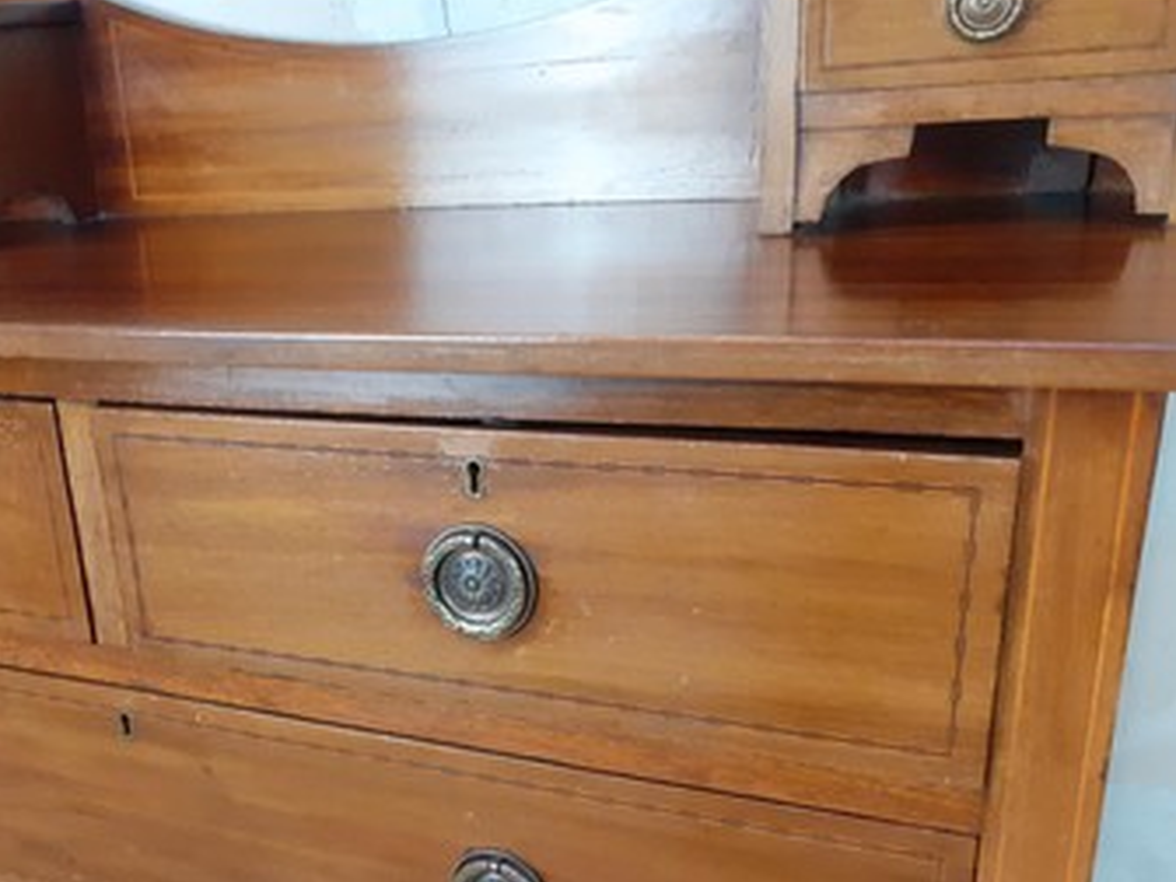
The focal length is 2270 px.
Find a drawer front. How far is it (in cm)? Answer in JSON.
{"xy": [365, 866], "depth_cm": 145.1}
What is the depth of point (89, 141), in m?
1.88
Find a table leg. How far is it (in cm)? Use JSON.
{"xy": [1041, 827], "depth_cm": 120.2}
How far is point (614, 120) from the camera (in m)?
1.65
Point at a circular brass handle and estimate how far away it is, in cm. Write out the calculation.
Pixel: (481, 582)
Opposite edges: (435, 540), (523, 624)
Span in pixels = √((523 - 435)² + (624 - 540)²) = 122 px
Real span ≈ 7.0 cm
Distance from the camera = focal length · real span / span in pixels = 2270 · 7.0 / 122 = 130.2 cm
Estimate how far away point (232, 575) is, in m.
1.40
